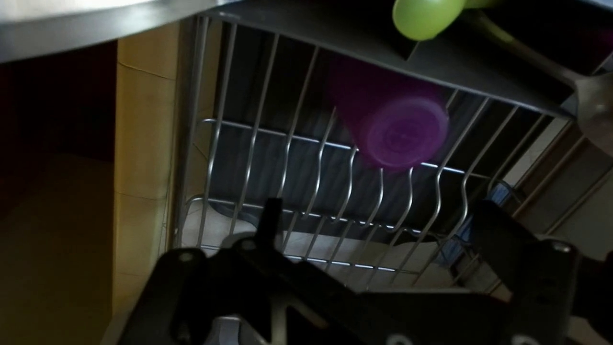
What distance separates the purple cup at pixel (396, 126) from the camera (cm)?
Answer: 20.6 centimetres, roughly.
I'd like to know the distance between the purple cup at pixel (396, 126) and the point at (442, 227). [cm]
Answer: Approximately 22.6 centimetres.
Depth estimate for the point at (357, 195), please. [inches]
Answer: It's about 14.3 inches away.
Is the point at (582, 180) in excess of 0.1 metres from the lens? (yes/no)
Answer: yes
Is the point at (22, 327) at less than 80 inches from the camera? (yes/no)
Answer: yes
